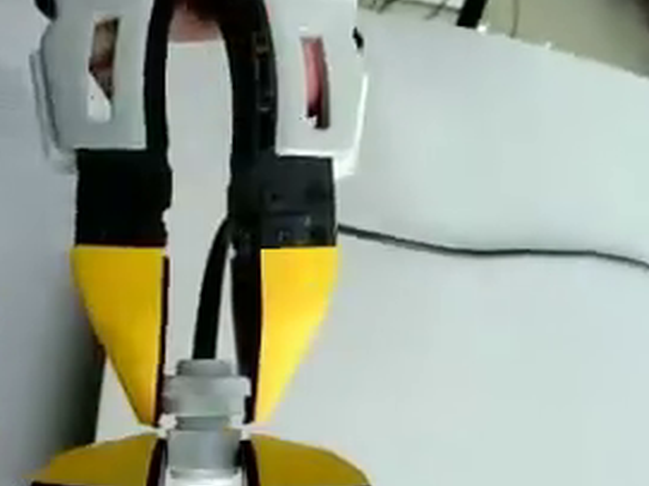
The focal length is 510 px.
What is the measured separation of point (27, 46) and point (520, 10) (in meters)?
2.455

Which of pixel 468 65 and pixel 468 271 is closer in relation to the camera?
pixel 468 271

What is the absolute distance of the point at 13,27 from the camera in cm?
23.1

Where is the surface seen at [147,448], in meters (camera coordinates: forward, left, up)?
(0.096, 0.034, -0.044)

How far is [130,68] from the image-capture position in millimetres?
108

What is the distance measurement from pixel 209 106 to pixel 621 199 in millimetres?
424

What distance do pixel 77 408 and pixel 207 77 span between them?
289 mm

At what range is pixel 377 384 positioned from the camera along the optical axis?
1.020ft

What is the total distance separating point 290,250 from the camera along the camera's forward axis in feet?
0.402

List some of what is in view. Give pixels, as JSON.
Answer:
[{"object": "cable gland", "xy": [209, 410]}]

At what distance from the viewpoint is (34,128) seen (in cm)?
25.8

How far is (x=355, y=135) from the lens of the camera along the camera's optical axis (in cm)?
13.0

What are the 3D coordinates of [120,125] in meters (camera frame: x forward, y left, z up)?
(0.107, 0.046, 0.027)

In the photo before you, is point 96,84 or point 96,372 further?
point 96,372

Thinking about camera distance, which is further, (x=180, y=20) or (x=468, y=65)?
(x=468, y=65)

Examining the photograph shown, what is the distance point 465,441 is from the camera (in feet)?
1.000

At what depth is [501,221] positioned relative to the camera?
40.8cm

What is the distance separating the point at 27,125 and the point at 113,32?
0.623ft
